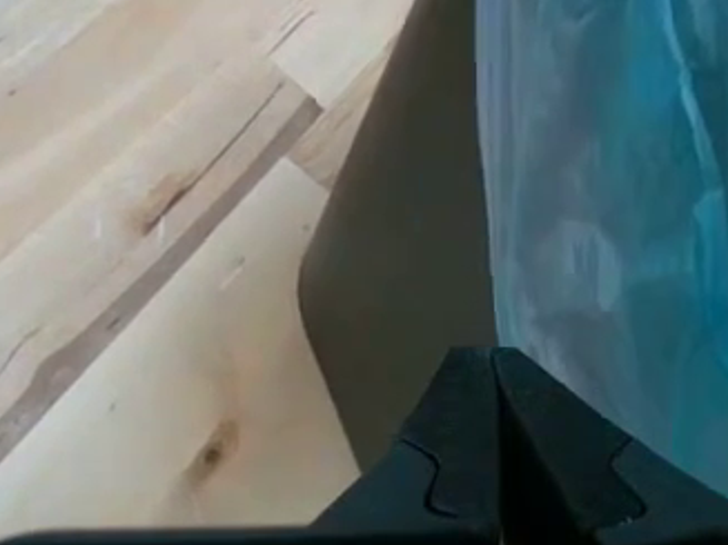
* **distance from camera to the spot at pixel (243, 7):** 0.315 m
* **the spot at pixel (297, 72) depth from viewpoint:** 0.315 m
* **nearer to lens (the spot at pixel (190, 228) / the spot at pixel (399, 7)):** The spot at pixel (190, 228)
